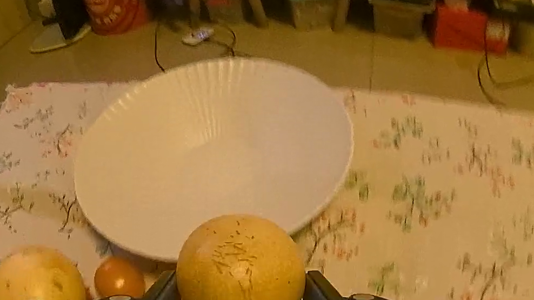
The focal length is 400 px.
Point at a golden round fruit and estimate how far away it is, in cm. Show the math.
Location: (240, 273)
Endpoints: (176, 275), (305, 275)
Span in the image = 305 − 176 = 129 px
Actual span ≈ 4.6 cm
Depth = focal length × actual span ÷ span in the image = 400 × 4.6 ÷ 129 = 14.3 cm
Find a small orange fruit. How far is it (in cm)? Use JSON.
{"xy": [119, 278], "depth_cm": 24.6}
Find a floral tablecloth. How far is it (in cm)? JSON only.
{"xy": [515, 199], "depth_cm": 26.0}
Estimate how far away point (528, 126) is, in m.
0.311
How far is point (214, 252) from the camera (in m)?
0.136
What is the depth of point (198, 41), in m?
1.142
